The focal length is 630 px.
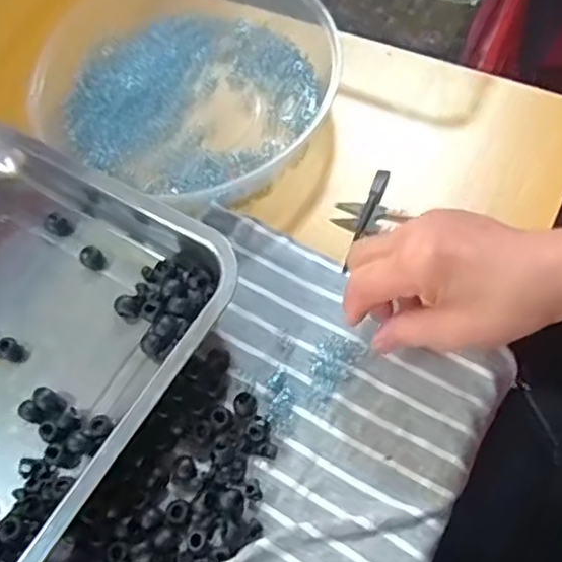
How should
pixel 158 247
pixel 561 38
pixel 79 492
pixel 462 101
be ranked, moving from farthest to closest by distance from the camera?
pixel 561 38
pixel 462 101
pixel 158 247
pixel 79 492

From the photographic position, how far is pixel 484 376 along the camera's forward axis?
15.29 inches

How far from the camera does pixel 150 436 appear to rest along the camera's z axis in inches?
14.93

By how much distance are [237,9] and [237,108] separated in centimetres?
11.0

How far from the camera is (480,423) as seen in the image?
1.248ft

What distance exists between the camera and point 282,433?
0.383 meters

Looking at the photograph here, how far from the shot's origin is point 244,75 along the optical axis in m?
0.515

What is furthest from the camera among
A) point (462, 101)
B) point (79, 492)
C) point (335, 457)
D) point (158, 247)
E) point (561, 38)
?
point (561, 38)

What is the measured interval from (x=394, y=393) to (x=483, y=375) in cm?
5.6

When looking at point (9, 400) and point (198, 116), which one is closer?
point (9, 400)

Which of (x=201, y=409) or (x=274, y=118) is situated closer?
(x=201, y=409)

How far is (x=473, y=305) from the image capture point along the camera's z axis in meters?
0.326

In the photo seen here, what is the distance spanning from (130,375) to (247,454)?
92mm

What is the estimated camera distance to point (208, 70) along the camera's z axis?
1.694ft

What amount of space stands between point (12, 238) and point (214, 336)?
172 millimetres

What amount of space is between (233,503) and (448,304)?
0.540ft

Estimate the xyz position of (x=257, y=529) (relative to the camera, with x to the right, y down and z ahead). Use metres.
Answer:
(-0.014, 0.145, 0.359)

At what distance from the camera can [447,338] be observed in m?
0.338

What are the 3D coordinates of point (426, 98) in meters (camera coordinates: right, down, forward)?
(0.111, -0.139, 0.498)

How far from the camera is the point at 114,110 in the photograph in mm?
504

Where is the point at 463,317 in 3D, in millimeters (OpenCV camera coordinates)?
(95, 19, 329)

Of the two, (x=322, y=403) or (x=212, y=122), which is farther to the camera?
(x=212, y=122)
